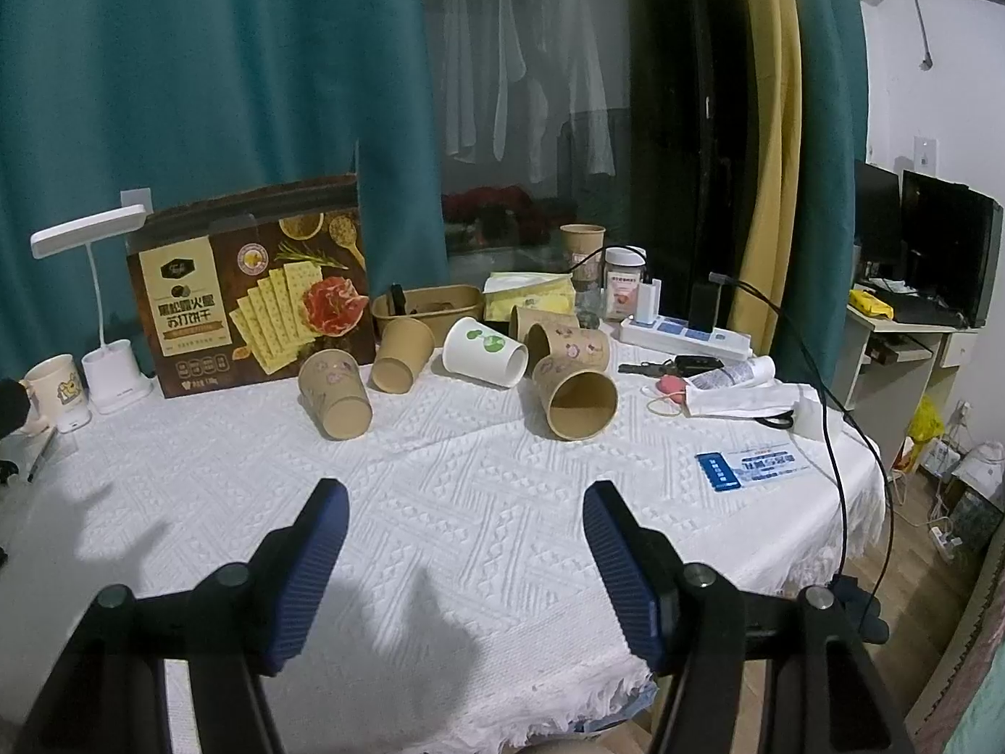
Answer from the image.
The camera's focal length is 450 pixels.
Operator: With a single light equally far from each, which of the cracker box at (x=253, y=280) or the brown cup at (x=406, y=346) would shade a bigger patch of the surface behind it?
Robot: The cracker box.
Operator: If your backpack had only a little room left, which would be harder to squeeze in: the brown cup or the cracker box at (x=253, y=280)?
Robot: The cracker box.
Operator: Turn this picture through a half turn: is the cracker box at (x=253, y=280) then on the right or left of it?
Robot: Right.
